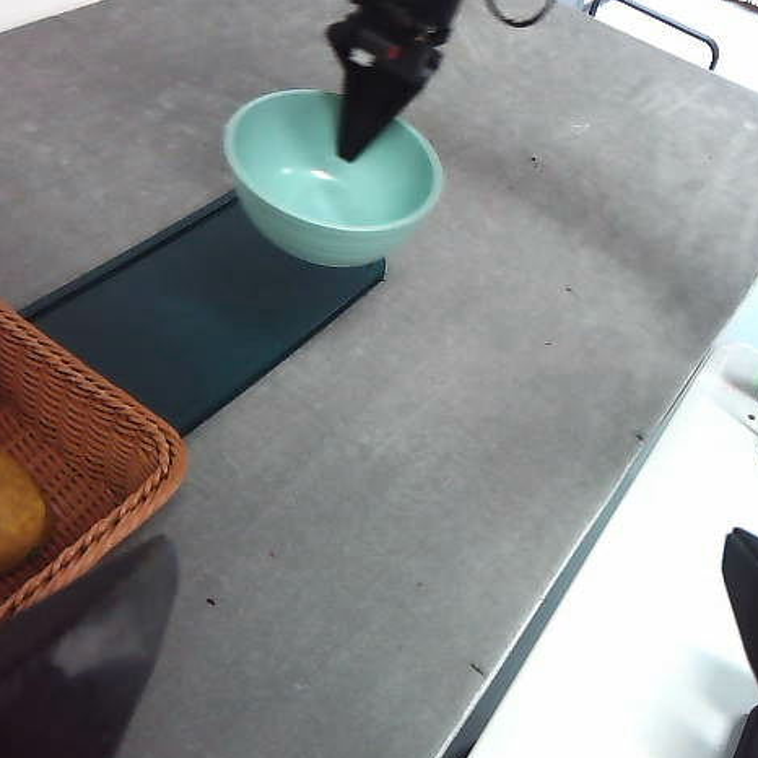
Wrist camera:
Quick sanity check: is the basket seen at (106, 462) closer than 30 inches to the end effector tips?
Yes
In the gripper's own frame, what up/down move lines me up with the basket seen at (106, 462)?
5.3 inches down
